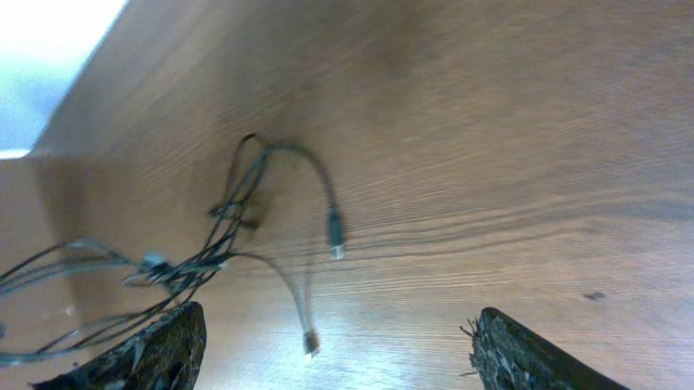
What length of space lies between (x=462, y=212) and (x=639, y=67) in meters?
0.13

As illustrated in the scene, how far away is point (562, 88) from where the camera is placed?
0.706 ft

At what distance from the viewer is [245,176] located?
409 millimetres

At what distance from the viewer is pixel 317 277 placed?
369 millimetres

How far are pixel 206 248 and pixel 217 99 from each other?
203mm

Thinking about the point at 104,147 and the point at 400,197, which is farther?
the point at 104,147

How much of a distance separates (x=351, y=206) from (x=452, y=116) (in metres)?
0.12

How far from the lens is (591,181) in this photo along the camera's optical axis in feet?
0.70

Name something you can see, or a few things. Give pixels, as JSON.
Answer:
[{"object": "cables", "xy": [233, 211]}]

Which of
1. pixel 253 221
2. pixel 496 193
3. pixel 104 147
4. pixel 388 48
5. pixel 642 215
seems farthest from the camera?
pixel 104 147

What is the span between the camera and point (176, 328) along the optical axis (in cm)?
7.8

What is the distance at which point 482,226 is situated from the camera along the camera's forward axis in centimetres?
25.9

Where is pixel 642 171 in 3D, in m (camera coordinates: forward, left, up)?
(0.200, -0.171, 0.013)

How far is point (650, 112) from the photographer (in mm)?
193

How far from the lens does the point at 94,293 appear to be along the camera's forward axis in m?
0.80

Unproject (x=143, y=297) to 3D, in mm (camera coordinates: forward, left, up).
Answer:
(643, 369, -191)

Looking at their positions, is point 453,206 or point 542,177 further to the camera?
point 453,206

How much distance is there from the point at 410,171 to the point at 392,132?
35 mm
